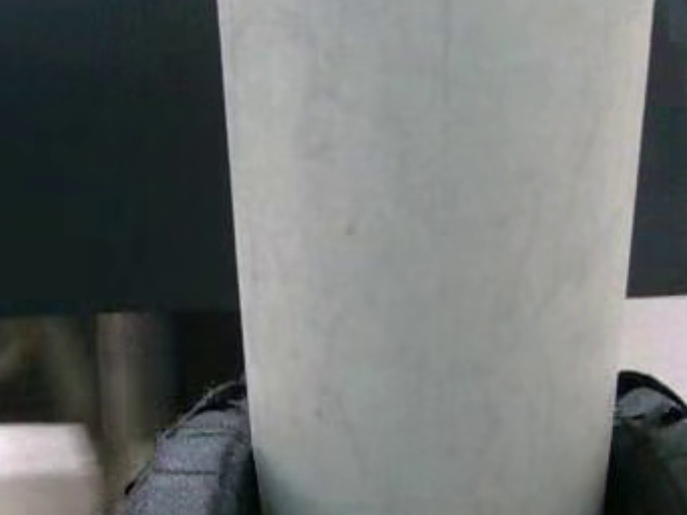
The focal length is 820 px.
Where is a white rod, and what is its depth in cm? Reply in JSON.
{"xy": [438, 9], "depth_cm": 5.7}
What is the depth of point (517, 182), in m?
0.061
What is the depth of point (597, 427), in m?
0.074
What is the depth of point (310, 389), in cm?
6.9
